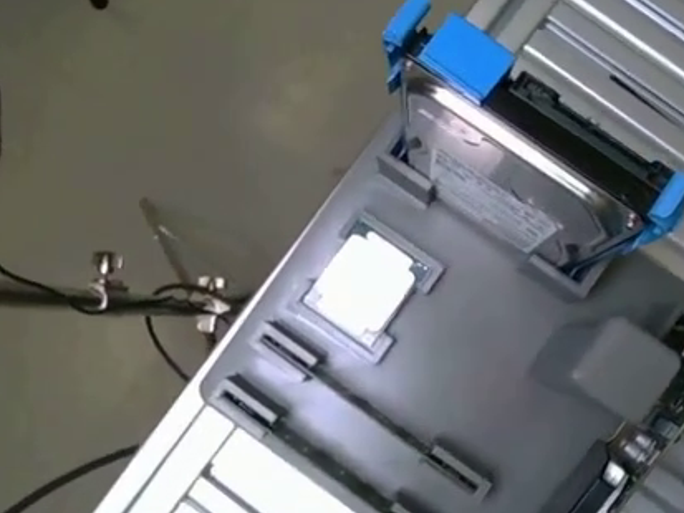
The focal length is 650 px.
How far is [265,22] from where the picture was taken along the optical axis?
1312mm

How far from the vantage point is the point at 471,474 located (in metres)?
0.32

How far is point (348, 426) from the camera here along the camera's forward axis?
0.35 meters

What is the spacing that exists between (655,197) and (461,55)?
7.8 centimetres

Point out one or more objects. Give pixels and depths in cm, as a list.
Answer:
- grey parts tray (512, 345): 34.7 cm
- square processor (361, 288): 34.8 cm
- blue carrier (530, 179): 22.7 cm

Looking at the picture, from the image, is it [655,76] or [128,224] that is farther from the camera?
[128,224]

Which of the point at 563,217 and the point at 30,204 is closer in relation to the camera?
the point at 563,217

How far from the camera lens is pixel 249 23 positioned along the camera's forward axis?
131.7cm

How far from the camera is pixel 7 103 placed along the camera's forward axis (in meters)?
1.36

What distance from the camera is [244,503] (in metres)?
0.36

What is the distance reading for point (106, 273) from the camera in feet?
1.92

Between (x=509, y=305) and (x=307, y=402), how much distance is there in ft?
0.40

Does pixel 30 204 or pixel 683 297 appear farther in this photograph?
pixel 30 204

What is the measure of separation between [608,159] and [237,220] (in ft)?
3.58

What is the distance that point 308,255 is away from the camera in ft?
1.21

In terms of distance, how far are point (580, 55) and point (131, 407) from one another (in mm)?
1094

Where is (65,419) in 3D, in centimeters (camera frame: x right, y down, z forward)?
(-52.0, 30.9, 125.7)

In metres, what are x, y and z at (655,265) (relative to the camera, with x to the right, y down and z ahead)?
(0.172, 0.005, 0.344)
